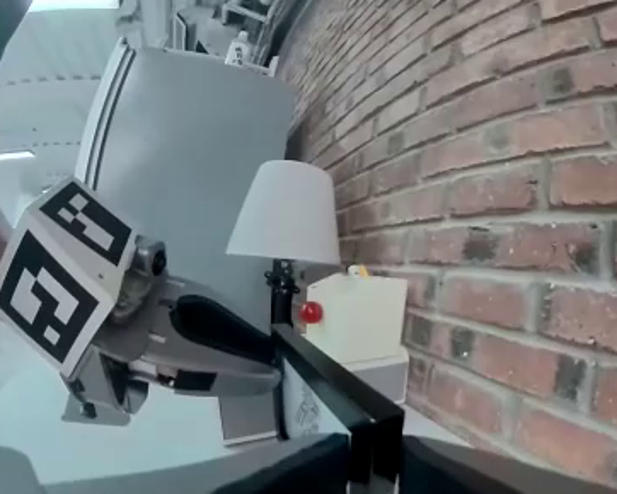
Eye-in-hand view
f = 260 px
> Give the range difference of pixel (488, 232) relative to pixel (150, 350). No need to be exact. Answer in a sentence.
The extra depth of pixel (488, 232) over pixel (150, 350) is 9 cm.
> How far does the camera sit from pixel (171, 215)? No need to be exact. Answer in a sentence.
The z-distance from the camera to pixel (171, 215) is 66 cm.
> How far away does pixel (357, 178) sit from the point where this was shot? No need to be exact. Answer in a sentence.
Pixel (357, 178) is at a depth of 51 cm.
